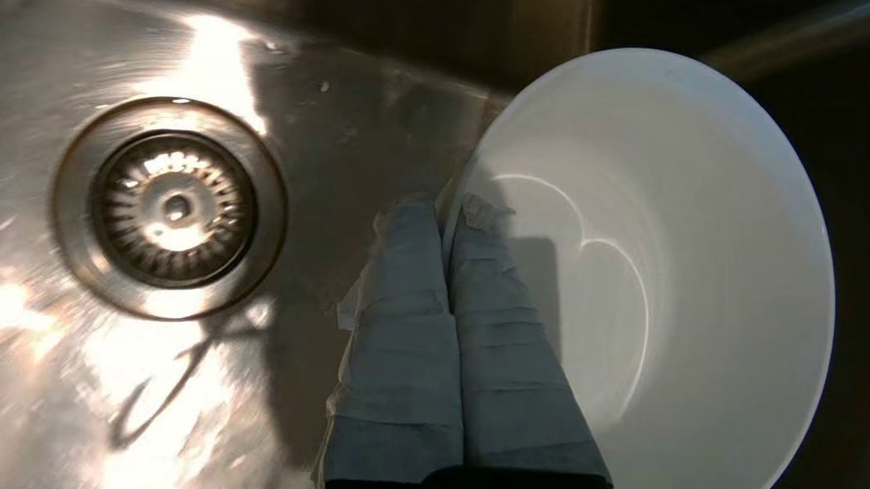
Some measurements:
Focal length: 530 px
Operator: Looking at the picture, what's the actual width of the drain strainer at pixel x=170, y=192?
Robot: Approximately 118 mm.
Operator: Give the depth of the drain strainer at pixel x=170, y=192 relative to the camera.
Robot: Approximately 277 mm.
